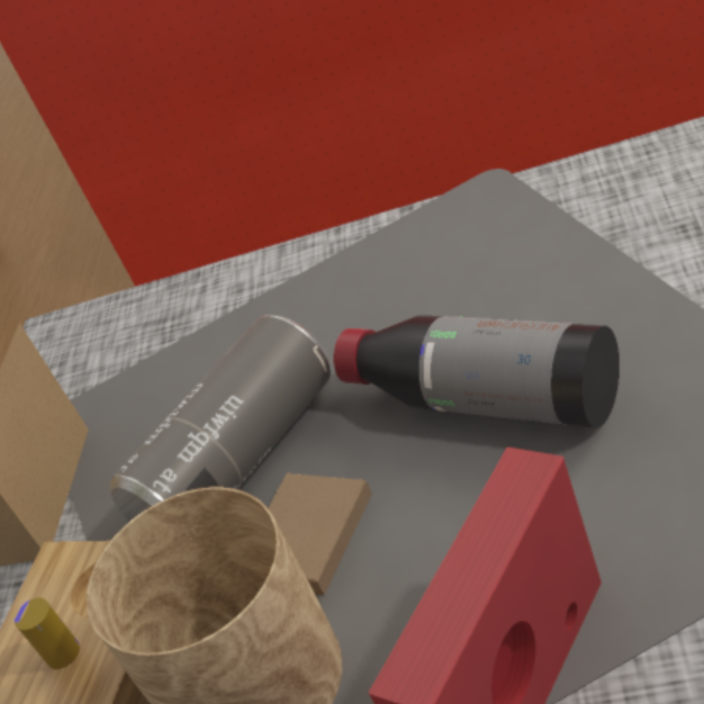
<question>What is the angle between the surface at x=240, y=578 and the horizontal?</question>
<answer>89°.</answer>
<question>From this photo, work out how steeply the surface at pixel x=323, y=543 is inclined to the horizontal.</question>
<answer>1°.</answer>
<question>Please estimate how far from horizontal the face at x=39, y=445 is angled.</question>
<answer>90°.</answer>
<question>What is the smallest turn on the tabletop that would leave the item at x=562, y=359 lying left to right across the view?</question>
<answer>27°.</answer>
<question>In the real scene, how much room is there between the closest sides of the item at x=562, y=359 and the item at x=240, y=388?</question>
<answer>0.4 inches.</answer>
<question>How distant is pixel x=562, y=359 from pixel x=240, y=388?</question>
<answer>6.5 inches.</answer>
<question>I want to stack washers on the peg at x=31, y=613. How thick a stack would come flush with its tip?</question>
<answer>1.2 inches.</answer>
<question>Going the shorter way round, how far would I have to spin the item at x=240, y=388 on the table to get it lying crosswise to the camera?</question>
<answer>54°.</answer>
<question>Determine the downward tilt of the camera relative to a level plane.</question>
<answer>37°.</answer>
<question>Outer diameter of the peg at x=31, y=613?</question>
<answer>0.7 inches.</answer>
